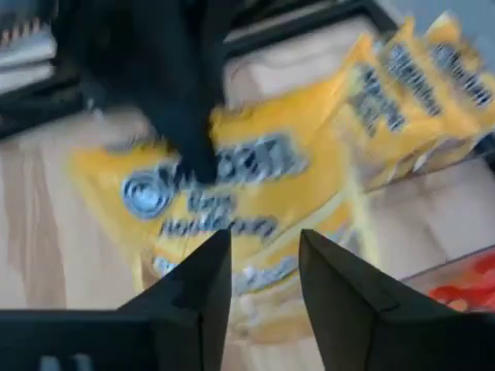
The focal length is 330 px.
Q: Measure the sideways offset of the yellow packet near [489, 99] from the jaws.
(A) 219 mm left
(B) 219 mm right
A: B
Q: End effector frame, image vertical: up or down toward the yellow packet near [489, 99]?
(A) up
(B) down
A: A
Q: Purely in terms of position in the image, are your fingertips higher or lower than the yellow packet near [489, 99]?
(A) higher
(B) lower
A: B
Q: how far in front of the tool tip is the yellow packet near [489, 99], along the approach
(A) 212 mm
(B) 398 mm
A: A
